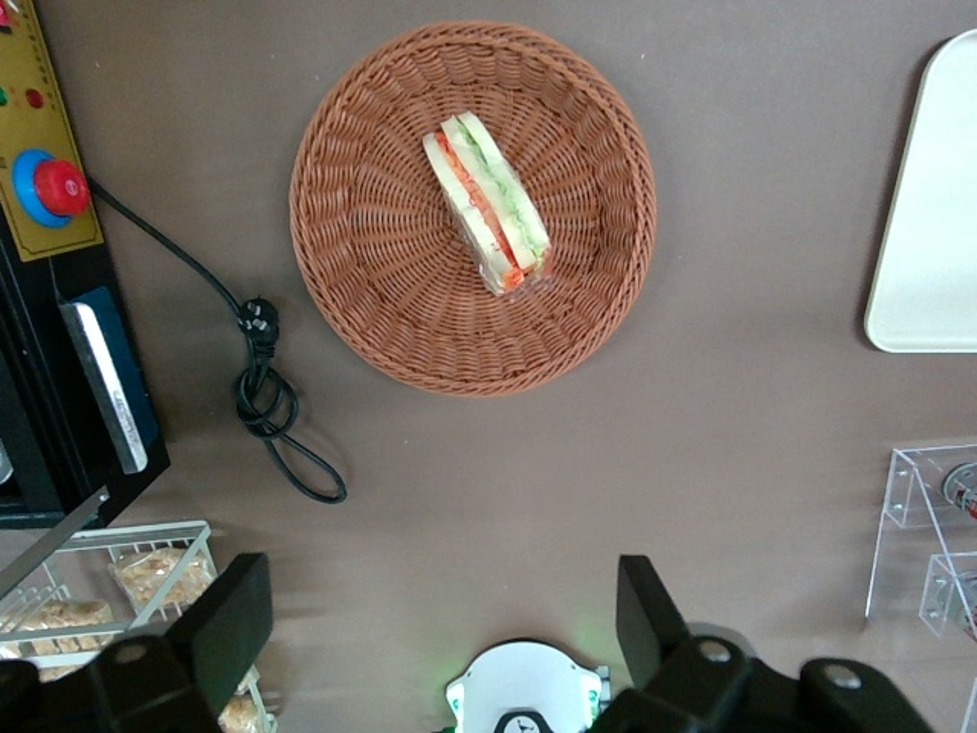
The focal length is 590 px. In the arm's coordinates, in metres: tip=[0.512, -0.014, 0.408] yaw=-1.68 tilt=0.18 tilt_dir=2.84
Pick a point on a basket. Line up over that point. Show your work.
Basket: at (385, 260)
Spot straight below the gripper: (490, 289)
Offset right in the picture ≈ -0.093 m
Offset up in the picture ≈ 0.024 m
Picture right, in the arm's axes = (cos(yaw), sin(yaw)) = (cos(-1.68), sin(-1.68)) = (-0.109, -0.994)
Picture up, in the arm's axes = (-sin(yaw), cos(yaw)) = (0.994, -0.109)
Move = offset right × picture right + offset up × picture up = -0.093 × (-0.109, -0.994) + 0.024 × (0.994, -0.109) = (0.034, 0.090) m
New position = tip + move = (0.512, -0.014) + (0.034, 0.090) = (0.546, 0.076) m
Distance to move = √(0.034² + 0.090²) = 0.096 m
Lined up already (within 0.02 m)? 0.096 ≥ 0.02, so no
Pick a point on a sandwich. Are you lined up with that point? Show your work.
Sandwich: at (499, 222)
Spot straight below the gripper: (490, 289)
Offset right in the picture ≈ 0.010 m
Offset up in the picture ≈ 0.065 m
Picture right, in the arm's axes = (cos(yaw), sin(yaw)) = (cos(-1.68), sin(-1.68)) = (-0.109, -0.994)
Picture up, in the arm's axes = (-sin(yaw), cos(yaw)) = (0.994, -0.109)
Move = offset right × picture right + offset up × picture up = 0.010 × (-0.109, -0.994) + 0.065 × (0.994, -0.109) = (0.064, -0.017) m
New position = tip + move = (0.512, -0.014) + (0.064, -0.017) = (0.576, -0.031) m
Distance to move = √(0.064² + (-0.017)²) = 0.066 m
Lined up (within 0.02 m)? 0.066 ≥ 0.02, so no
